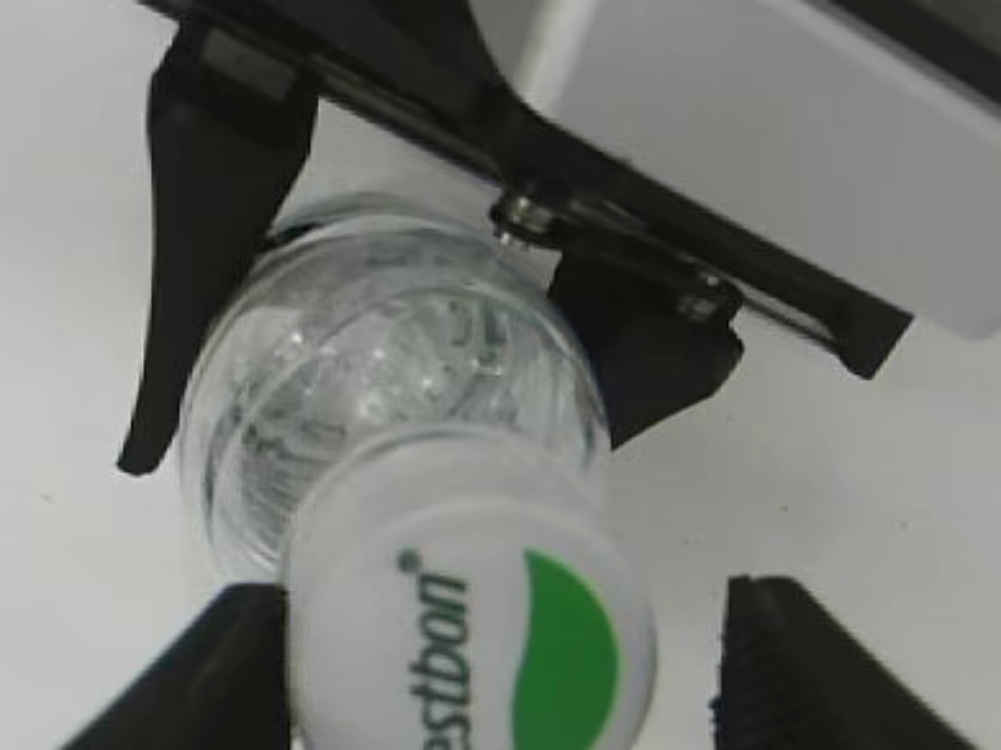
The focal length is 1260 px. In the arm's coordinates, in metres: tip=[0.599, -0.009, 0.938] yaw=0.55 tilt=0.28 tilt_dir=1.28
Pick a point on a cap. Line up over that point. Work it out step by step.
Cap: at (468, 630)
Going straight down, the gripper lands at: (515, 678)
Offset right in the image ~ -0.007 m
Offset up in the image ~ 0.013 m
Image right, in the arm's axes = (cos(yaw), sin(yaw)) = (cos(0.55), sin(0.55)) = (0.853, 0.523)
Image up, in the arm's axes = (-sin(yaw), cos(yaw)) = (-0.523, 0.853)
Move = offset right * image right + offset up * image up = -0.007 * (0.853, 0.523) + 0.013 * (-0.523, 0.853) = (-0.013, 0.007) m
Target = tip + move = (0.599, -0.009) + (-0.013, 0.007) = (0.586, -0.002) m
Length of the move = sqrt((-0.013)**2 + 0.007**2) = 0.015 m
Already lined up (within 0.02 m)? 0.015 < 0.02, so yes
